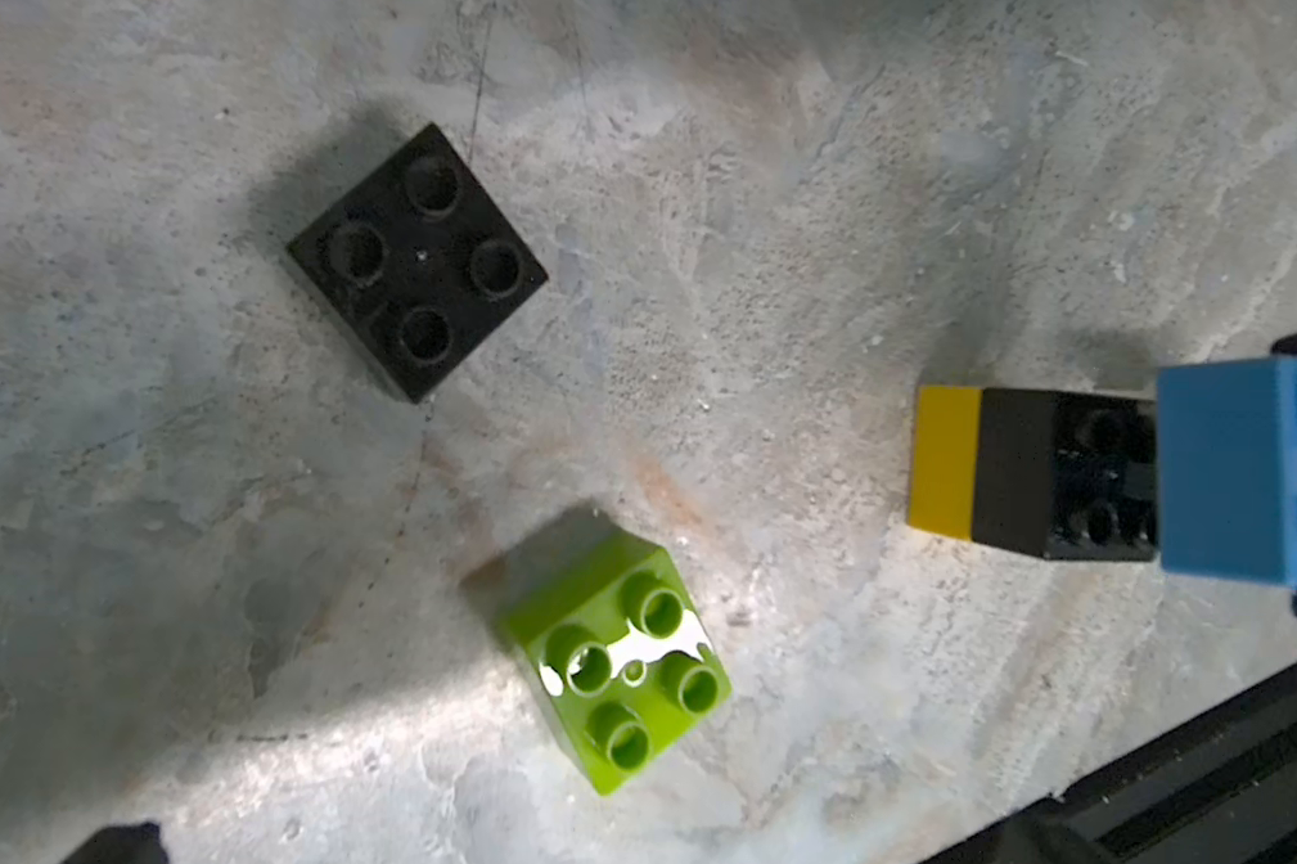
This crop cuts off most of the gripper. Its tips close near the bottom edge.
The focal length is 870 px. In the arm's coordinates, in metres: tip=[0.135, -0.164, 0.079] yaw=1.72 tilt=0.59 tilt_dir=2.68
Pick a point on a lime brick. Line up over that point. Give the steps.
Lime brick: pixel (613, 644)
Spot straight below the gripper: (439, 659)
Gap right in the image: about 0.028 m
Gap up in the image: about 0.005 m
Image right, in the arm's axes = (cos(yaw), sin(yaw)) = (cos(1.72), sin(1.72)) = (-0.149, 0.989)
Image up, in the arm's axes = (-sin(yaw), cos(yaw)) = (-0.989, -0.149)
Move = gap right * image right + gap up * image up = 0.028 * (-0.149, 0.989) + 0.005 * (-0.989, -0.149) = (-0.009, 0.027) m
New position = tip + move = (0.135, -0.164) + (-0.009, 0.027) = (0.126, -0.137) m
Length of the move = sqrt((-0.009)^2 + 0.027^2) = 0.028 m
Lined up already (within 0.02 m)? 0.028 >= 0.02, so no
